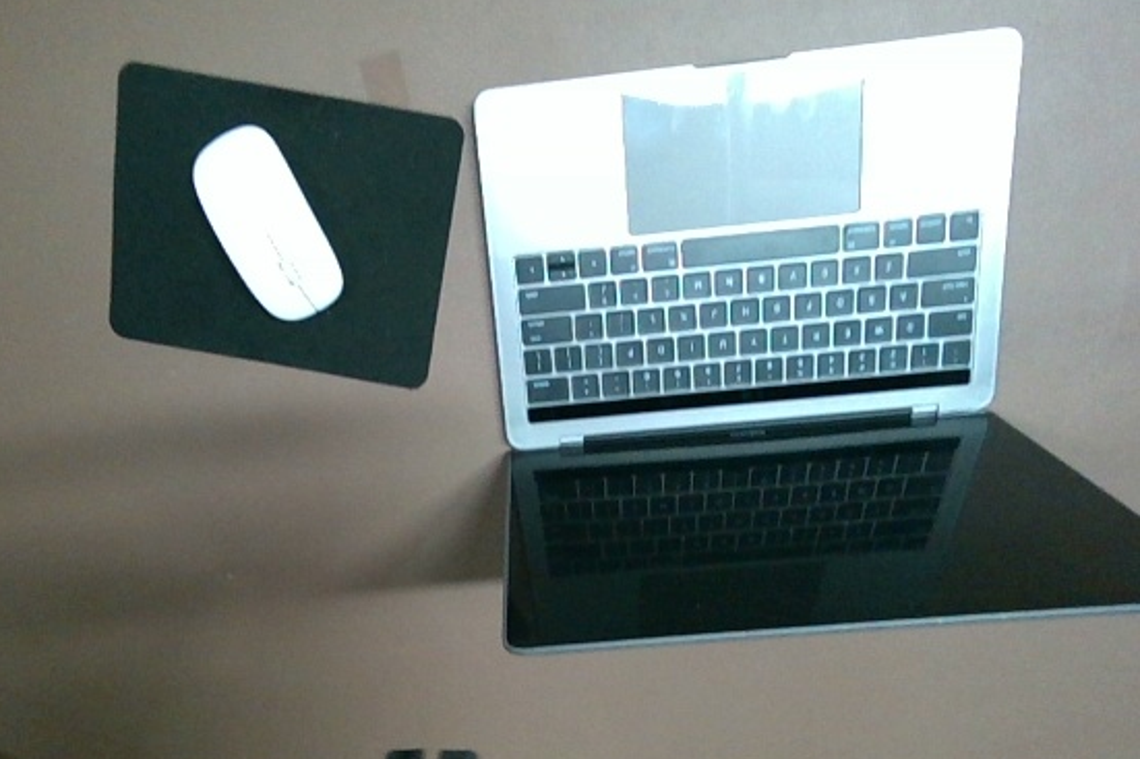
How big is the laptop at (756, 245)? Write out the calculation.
Real span ≈ 30.1 cm
Endpoints: (491, 272), (1006, 221)
Span in the image = √((1006 - 491)² + (272 - 221)²) = 518 px
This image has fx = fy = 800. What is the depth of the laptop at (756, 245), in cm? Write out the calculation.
Distance from the camera = focal length · real span / span in the image = 800 · 30.1 / 518 = 46.5 cm
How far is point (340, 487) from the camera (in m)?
0.534
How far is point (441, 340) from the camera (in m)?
0.503
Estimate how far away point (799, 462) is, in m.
0.462
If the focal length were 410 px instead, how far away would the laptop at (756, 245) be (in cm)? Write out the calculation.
Distance from the camera = focal length · real span / span in the image = 410 · 30.1 / 518 = 23.8 cm
